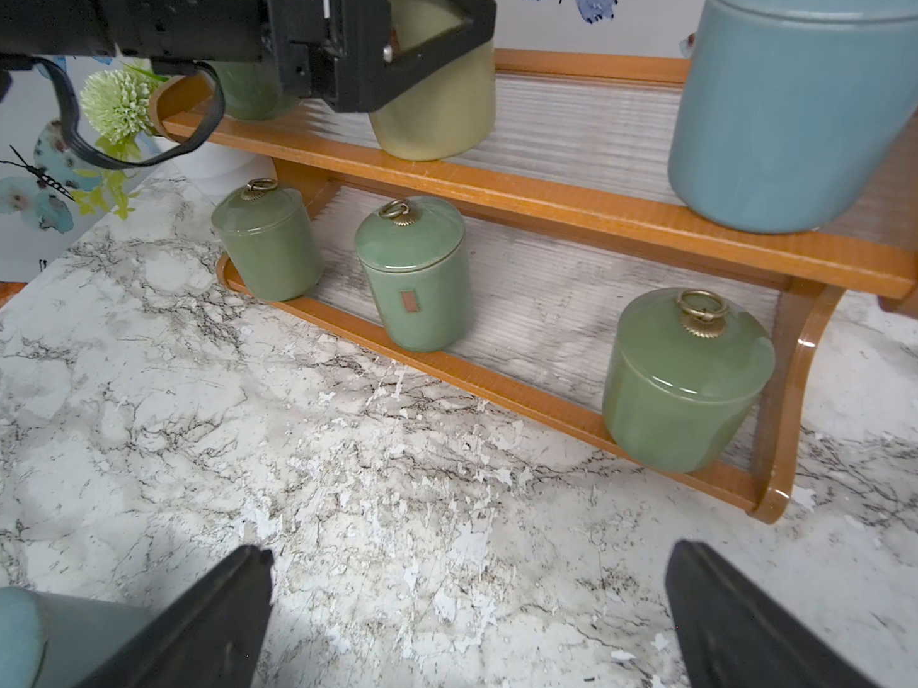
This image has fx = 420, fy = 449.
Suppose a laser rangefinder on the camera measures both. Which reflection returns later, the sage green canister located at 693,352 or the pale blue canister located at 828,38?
the sage green canister
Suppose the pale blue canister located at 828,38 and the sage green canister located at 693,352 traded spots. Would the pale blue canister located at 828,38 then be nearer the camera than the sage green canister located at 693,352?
no
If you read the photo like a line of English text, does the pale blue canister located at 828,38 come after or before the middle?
after
